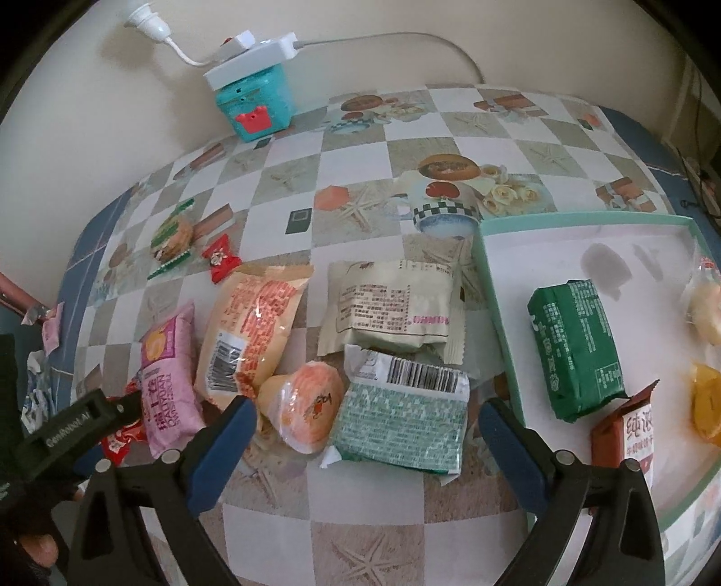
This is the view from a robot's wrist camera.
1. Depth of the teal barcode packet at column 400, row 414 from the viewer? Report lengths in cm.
12.0 centimeters
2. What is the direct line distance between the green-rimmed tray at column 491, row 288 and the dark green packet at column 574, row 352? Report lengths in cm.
5.7 centimeters
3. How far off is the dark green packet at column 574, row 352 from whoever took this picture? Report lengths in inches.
4.4 inches
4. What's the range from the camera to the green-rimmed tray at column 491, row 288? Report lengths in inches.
5.3 inches
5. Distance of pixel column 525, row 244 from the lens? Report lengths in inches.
6.4 inches
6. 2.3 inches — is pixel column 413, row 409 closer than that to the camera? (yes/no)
no
